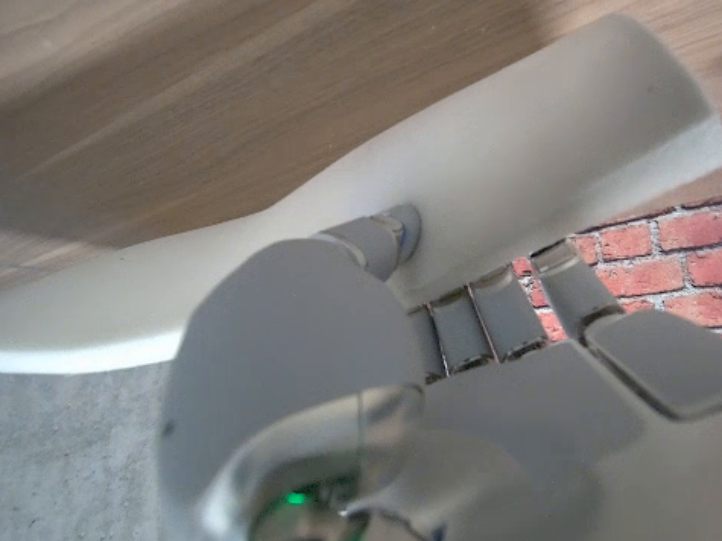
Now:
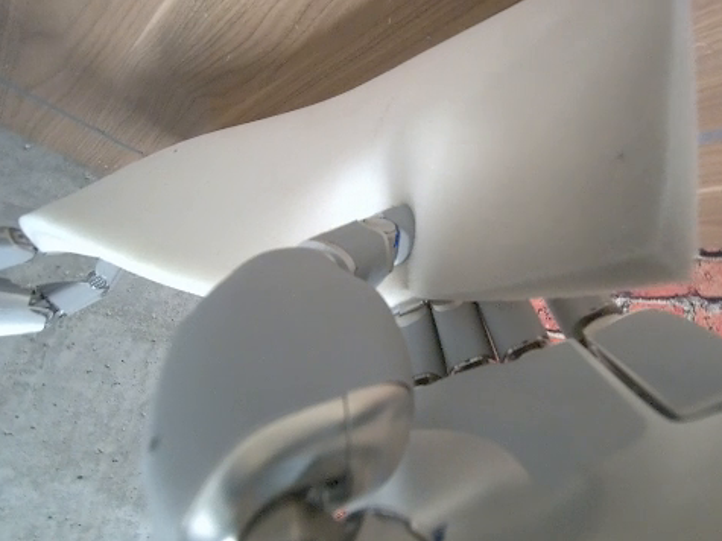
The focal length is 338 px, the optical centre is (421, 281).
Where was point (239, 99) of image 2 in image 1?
[152, 207]
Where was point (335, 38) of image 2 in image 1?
[274, 160]
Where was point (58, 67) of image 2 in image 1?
out of view
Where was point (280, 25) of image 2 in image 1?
[213, 156]
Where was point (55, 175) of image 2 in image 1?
out of view
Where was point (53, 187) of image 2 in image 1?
out of view
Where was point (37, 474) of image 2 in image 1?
out of view
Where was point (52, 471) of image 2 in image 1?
out of view
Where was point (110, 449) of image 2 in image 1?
out of view
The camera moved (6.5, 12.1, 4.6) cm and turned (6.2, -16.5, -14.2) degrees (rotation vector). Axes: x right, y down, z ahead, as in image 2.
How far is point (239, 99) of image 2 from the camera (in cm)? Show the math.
Match in image 1: (152, 207)
Lens distortion: small, but non-square pixels can throw off triangulation
Estimated depth ≈ 43.0 cm
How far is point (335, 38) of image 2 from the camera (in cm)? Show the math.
Match in image 1: (274, 160)
Lens distortion: small, but non-square pixels can throw off triangulation
Estimated depth ≈ 32.3 cm
